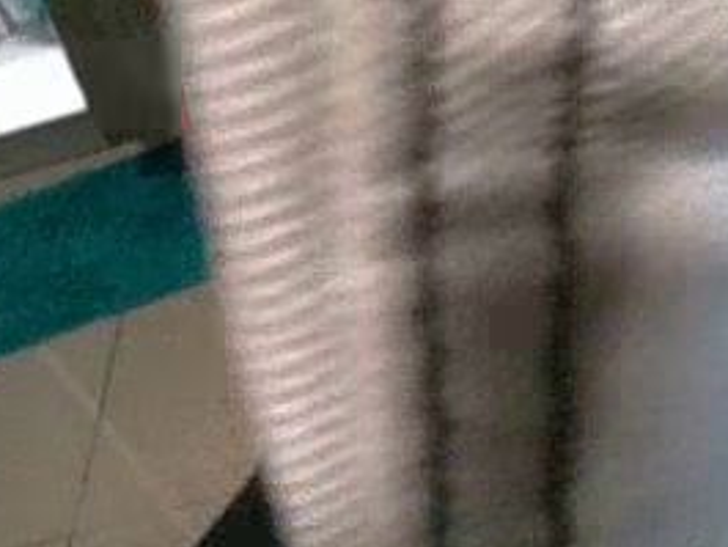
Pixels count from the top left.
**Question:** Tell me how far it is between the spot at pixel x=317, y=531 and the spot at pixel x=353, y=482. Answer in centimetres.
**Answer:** 0.3

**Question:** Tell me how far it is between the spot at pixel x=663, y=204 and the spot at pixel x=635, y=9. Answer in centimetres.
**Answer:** 1.0

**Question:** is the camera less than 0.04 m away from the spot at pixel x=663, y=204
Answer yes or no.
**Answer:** no

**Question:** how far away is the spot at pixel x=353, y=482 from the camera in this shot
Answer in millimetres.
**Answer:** 58

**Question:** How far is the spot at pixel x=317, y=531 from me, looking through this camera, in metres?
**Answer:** 0.058

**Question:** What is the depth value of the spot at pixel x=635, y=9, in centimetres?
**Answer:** 5.4

